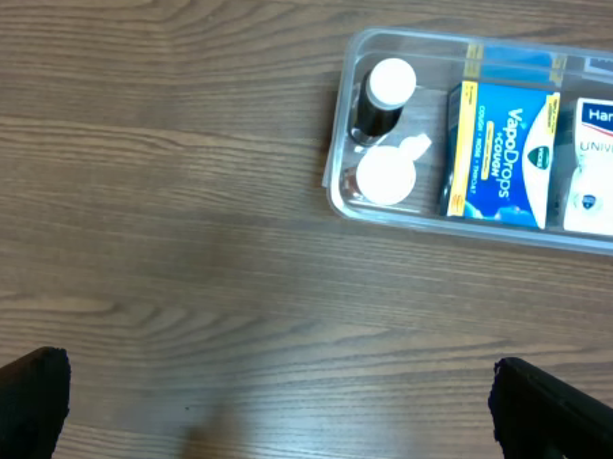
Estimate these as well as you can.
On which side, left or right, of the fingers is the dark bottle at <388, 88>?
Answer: right
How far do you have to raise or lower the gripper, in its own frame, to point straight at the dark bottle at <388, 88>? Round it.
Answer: 2 cm up
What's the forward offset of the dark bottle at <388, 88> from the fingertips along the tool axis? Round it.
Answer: 22 cm
